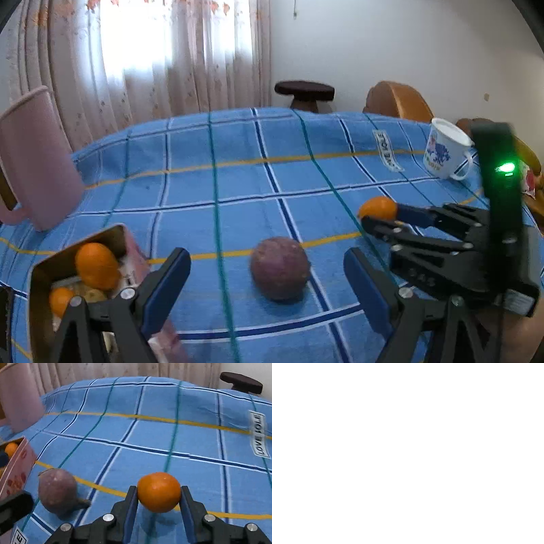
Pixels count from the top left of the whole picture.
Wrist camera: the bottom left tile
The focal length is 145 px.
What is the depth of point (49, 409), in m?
0.36
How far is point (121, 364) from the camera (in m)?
1.01
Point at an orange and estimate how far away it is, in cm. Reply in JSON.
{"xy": [159, 492], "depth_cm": 10.4}
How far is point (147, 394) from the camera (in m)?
0.28
